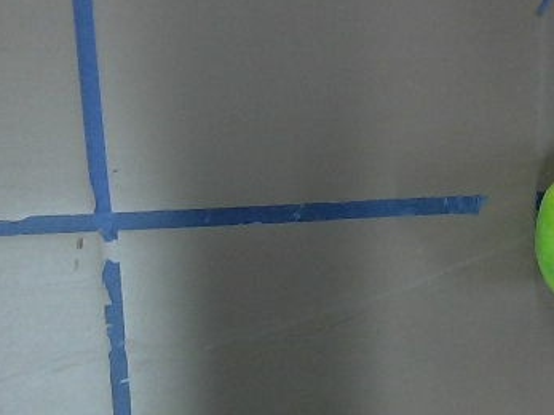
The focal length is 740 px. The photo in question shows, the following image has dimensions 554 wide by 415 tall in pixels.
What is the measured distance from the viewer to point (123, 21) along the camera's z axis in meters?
0.38

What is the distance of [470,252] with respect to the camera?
16.31 inches

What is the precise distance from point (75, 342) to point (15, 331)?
0.109ft

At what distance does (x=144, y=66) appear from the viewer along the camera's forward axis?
0.39 meters

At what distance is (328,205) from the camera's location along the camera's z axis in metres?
0.40

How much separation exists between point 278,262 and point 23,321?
0.14 metres

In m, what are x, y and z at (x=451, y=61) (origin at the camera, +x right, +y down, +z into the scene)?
(0.091, -0.076, 0.400)

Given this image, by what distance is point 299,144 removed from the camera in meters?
0.40

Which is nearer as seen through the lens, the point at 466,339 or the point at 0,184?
the point at 0,184

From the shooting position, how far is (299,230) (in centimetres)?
40.4

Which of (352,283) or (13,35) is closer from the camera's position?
(13,35)

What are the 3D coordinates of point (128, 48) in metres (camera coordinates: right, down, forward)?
(-0.076, -0.081, 0.384)

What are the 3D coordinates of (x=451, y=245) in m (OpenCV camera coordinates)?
(0.096, 0.021, 0.413)

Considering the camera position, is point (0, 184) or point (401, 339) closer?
point (0, 184)

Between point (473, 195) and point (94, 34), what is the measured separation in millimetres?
218

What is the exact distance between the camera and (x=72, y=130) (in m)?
0.39

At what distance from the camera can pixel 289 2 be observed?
38.8 cm

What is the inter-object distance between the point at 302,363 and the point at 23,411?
0.522ft

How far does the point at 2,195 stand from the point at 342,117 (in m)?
0.18

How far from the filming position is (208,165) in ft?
1.30
